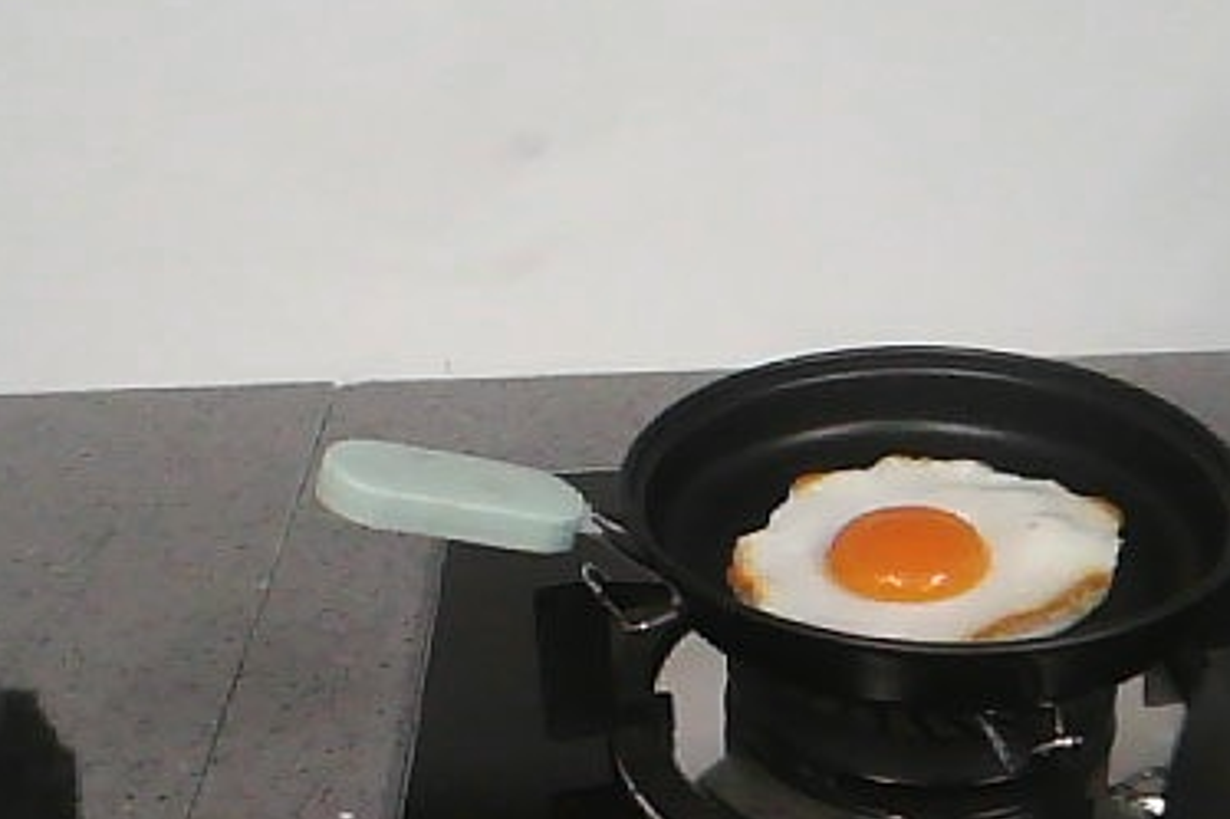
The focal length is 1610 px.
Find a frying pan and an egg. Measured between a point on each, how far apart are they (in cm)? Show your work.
Frying pan: at (712, 468), depth ≈ 48.1 cm
Egg: at (896, 550), depth ≈ 42.1 cm
Offset across the image ≈ 5.1 cm
Depth offset = 48.1 - 42.1 = 6.0 cm
Straight-line distance = √(offset across the image² + depth offset²) = √(5.1² + 6.0²) = 7.9 cm
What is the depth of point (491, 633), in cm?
53.3
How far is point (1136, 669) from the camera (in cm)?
38.0
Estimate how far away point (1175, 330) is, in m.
0.725
